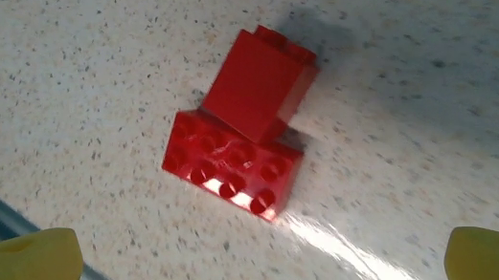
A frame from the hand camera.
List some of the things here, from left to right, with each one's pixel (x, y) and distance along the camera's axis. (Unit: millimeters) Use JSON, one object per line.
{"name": "red toy brick", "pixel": [202, 151], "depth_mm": 176}
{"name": "red toy brick", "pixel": [261, 82], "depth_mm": 154}

